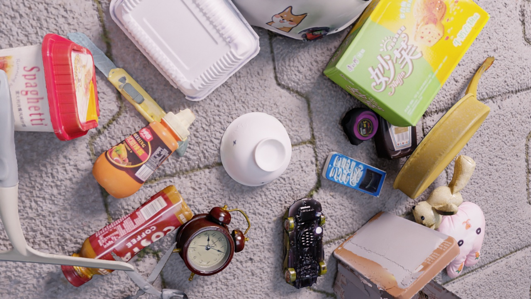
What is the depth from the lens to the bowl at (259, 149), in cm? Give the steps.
Edges: (255, 112), (255, 186)
True span across the view ≈ 11.2 cm
Apparent span = 186 - 112 = 74 px
Focal length ≈ 380 px
Distance from the camera = focal length * true span / apparent span = 380 * 11.2 / 74 = 57.5 cm
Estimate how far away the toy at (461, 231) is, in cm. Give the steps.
Edges: (459, 205), (459, 274)
True span across the view ≈ 13.9 cm
Apparent span = 274 - 205 = 69 px
Distance from the camera = focal length * true span / apparent span = 380 * 13.9 / 69 = 76.6 cm
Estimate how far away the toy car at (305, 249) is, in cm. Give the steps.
Edges: (302, 198), (305, 287)
True span across the view ≈ 14.8 cm
Apparent span = sqrt((305 - 302)^2 + (287 - 198)^2) = 89 px
Distance from the camera = focal length * true span / apparent span = 380 * 14.8 / 89 = 63.2 cm
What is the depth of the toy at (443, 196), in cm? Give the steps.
Edges: (473, 159), (416, 222)
True span across the view ≈ 15.6 cm
Apparent span = sqrt((473 - 416)^2 + (222 - 159)^2) = 85 px
Distance from the camera = focal length * true span / apparent span = 380 * 15.6 / 85 = 69.7 cm
